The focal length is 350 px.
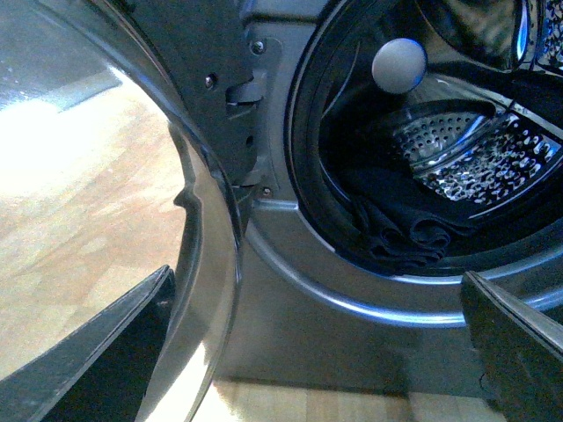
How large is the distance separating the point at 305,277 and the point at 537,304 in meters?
0.300

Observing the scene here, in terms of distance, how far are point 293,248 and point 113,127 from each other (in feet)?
0.938

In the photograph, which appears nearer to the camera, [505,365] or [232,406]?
[505,365]

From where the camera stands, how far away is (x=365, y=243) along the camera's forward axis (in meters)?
0.417

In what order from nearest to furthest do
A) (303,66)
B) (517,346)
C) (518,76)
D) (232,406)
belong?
(517,346), (303,66), (232,406), (518,76)

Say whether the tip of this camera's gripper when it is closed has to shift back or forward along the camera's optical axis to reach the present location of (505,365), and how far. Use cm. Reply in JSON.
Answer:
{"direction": "back", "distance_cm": 2.1}

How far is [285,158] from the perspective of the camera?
0.365 m

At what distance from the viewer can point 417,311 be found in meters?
0.475

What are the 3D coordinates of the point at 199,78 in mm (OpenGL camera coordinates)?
(-55, 91, -233)

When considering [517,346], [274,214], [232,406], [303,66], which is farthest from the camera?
[232,406]

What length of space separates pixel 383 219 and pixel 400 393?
1.171 ft

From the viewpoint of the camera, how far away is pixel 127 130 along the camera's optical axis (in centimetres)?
17.5

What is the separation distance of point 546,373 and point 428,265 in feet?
1.308

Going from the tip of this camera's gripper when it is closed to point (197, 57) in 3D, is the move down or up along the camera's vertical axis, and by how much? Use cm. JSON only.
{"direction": "up", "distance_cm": 12.1}

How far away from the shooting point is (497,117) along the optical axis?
0.742 metres

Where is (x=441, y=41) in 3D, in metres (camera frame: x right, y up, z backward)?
(0.311, 0.339, -0.677)

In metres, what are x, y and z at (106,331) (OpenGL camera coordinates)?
(-0.035, -0.023, -0.071)

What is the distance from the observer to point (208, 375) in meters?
0.239

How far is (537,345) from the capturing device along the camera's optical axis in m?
0.072

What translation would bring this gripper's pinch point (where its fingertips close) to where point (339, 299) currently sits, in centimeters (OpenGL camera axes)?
(6.6, -9.2, -36.1)

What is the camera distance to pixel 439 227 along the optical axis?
16.17 inches

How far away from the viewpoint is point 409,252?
0.409 meters

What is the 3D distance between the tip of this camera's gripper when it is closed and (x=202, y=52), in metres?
0.189

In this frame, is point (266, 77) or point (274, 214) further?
point (274, 214)

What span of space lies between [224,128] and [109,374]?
0.745 feet

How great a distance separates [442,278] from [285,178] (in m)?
0.246
